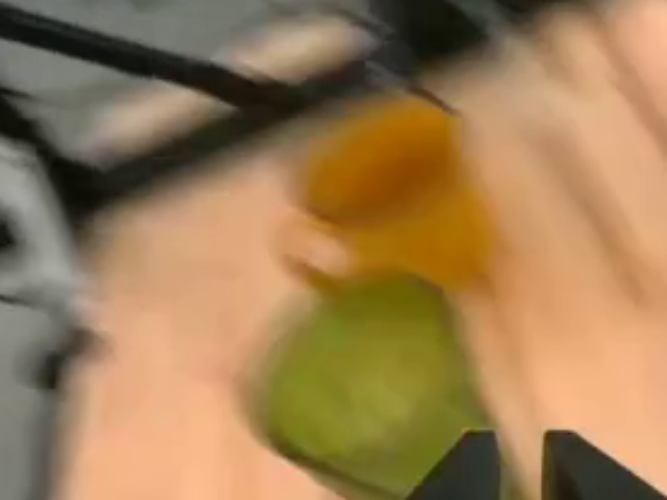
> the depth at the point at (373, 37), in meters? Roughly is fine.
0.72 meters
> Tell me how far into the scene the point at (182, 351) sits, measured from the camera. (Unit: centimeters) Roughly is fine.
60 centimeters
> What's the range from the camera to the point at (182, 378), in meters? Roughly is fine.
0.58 meters
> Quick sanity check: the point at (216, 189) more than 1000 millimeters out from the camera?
nope
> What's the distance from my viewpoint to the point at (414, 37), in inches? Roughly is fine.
27 inches
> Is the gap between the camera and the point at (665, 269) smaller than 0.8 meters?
yep
